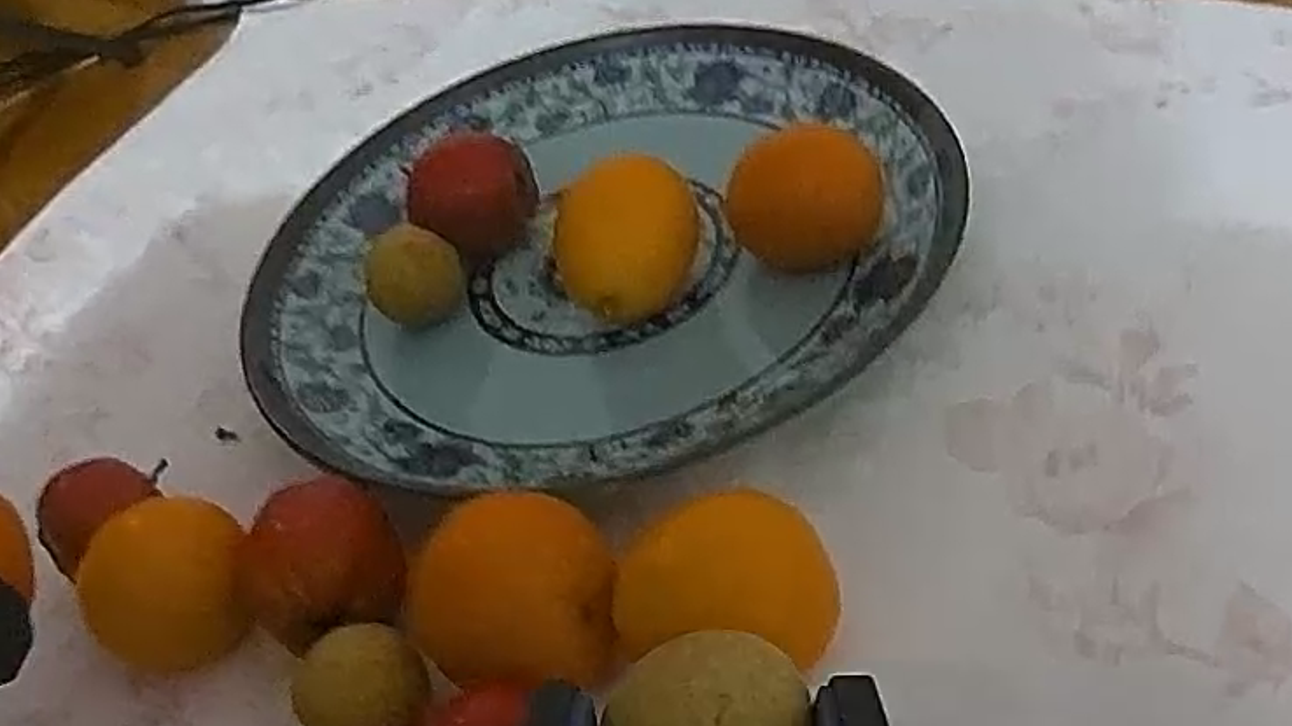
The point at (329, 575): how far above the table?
Around 0.023 meters.
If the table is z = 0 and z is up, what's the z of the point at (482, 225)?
Around 0.019 meters.
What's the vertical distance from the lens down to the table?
Around 0.159 meters.
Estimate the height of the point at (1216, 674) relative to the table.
Around 0.000 meters.
